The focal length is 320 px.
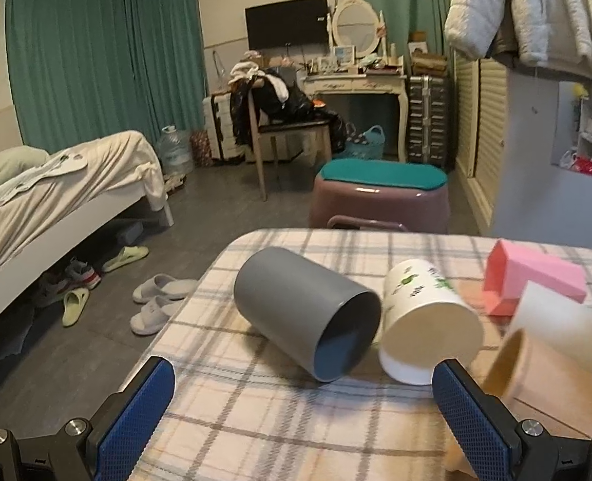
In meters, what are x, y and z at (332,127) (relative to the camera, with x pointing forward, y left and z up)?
(1.645, -0.195, 0.623)

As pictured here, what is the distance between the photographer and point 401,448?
0.156 meters

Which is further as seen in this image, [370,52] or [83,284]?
[370,52]

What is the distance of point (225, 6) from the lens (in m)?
2.342

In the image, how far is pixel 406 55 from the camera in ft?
6.727

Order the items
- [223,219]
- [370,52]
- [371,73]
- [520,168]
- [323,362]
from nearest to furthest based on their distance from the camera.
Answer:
1. [323,362]
2. [520,168]
3. [223,219]
4. [371,73]
5. [370,52]

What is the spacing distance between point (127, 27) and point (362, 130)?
2890mm

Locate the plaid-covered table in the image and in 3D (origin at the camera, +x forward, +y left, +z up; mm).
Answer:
[288,474], at (151, 5, -139)

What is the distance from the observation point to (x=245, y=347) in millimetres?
251

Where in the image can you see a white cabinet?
[560, 139]

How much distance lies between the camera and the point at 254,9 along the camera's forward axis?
223.7cm

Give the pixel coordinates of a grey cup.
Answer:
[303, 312]

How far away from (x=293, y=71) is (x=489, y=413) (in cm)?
273.3

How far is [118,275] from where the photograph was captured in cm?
133.1

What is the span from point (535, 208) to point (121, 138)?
6.071ft

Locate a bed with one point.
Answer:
(6, 206)

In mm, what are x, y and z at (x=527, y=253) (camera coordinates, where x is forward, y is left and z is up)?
(221, -200, -6)

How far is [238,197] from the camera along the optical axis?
2.020 m

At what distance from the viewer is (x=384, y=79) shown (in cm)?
193.1

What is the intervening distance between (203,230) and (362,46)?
186.6cm

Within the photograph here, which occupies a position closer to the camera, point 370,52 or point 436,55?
point 436,55
